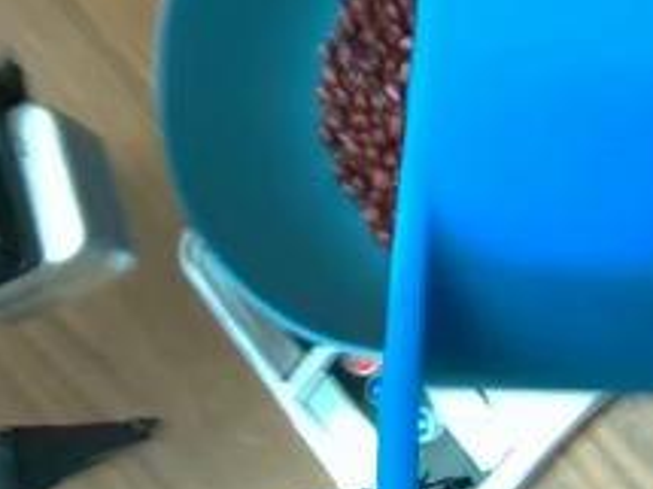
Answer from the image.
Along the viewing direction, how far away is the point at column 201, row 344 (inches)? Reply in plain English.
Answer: The range from the camera to the point at column 201, row 344 is 15.3 in.
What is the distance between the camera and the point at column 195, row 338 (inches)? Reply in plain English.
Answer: From the viewpoint of this photo, the point at column 195, row 338 is 15.4 in away.
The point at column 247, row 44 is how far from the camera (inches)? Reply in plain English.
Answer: The point at column 247, row 44 is at a depth of 11.6 in.
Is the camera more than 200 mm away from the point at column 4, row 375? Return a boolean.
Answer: true
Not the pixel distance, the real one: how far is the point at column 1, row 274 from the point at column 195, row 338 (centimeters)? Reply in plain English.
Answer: The straight-line distance between the point at column 1, row 274 and the point at column 195, row 338 is 17.0 cm.
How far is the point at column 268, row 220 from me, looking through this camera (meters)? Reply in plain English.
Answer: From the lens, the point at column 268, row 220 is about 0.281 m away.
